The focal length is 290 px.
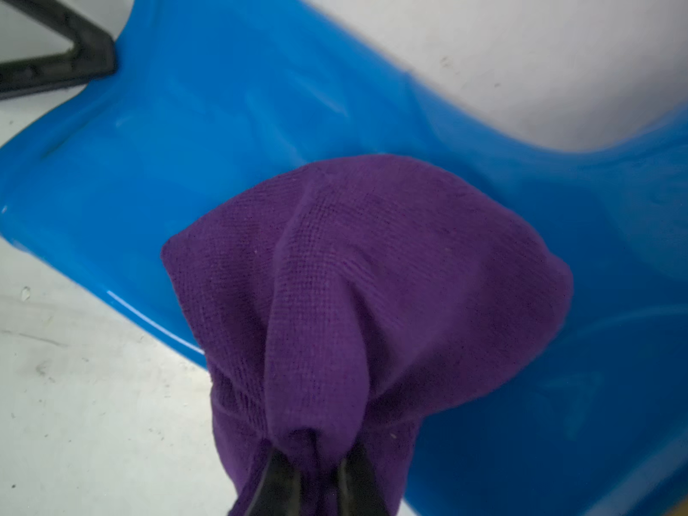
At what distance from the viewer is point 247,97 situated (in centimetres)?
12.7

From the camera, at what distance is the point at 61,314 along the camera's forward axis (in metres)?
0.137

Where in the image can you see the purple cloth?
(362, 276)

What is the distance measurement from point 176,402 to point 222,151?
0.117 meters

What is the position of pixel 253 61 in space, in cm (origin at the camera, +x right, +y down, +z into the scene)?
(-4.1, -8.4, 12.9)

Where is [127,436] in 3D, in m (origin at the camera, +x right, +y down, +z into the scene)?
(-0.110, 0.085, 0.138)

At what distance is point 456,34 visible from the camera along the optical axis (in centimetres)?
14.8

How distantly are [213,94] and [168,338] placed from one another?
0.363 feet

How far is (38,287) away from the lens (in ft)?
0.447

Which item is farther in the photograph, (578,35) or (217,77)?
(578,35)

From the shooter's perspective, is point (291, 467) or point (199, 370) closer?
point (291, 467)

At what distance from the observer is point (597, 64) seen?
0.150 m

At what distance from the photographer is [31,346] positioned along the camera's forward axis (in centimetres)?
13.6

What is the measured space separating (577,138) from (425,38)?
0.280 ft

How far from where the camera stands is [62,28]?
0.105 m

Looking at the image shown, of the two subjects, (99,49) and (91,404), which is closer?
(99,49)

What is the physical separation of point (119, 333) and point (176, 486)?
3.04 inches

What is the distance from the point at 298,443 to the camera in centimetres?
6.3
